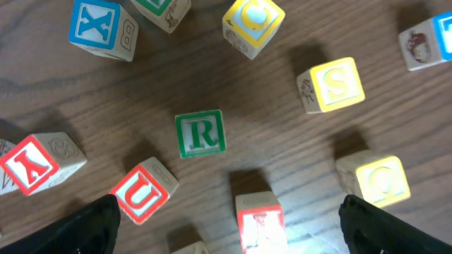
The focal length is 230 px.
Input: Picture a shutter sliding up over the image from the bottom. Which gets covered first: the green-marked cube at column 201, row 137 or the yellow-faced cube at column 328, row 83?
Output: The green-marked cube
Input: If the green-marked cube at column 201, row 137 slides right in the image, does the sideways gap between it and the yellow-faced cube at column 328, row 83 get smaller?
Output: Yes
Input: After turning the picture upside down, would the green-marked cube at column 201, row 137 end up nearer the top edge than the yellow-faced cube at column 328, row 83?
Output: Yes
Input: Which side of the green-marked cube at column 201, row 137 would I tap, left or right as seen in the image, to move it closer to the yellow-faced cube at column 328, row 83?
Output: Left
